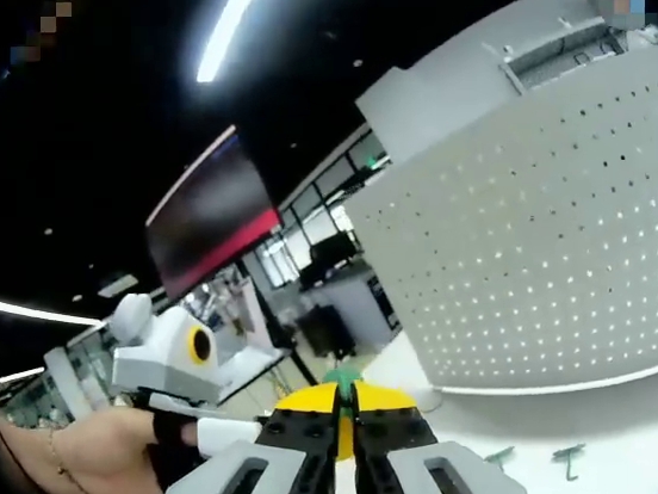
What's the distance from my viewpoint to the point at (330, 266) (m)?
3.06m

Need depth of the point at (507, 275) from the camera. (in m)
0.24m

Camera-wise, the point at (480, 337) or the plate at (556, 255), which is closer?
The plate at (556, 255)

